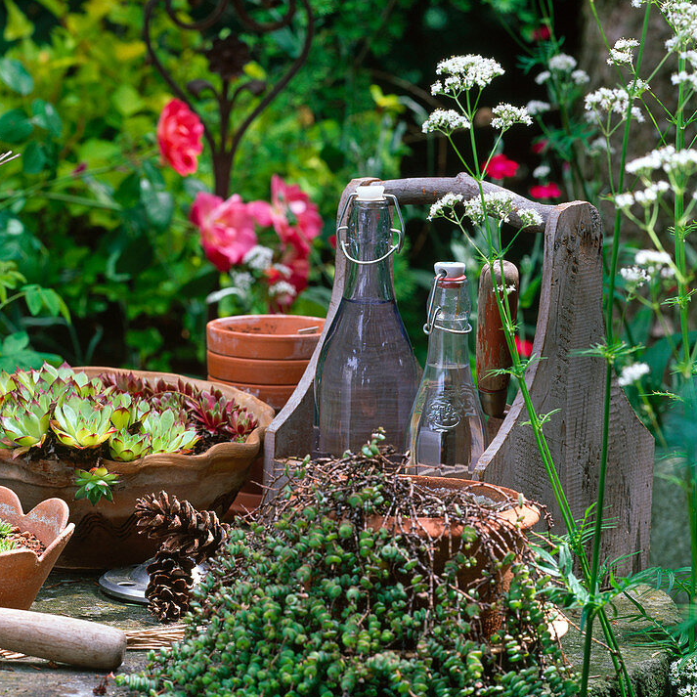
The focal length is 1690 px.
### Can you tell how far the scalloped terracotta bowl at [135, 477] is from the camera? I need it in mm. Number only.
1452

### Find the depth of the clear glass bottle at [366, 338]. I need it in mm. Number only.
1486

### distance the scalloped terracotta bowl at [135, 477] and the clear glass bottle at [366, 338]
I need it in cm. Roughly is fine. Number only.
24

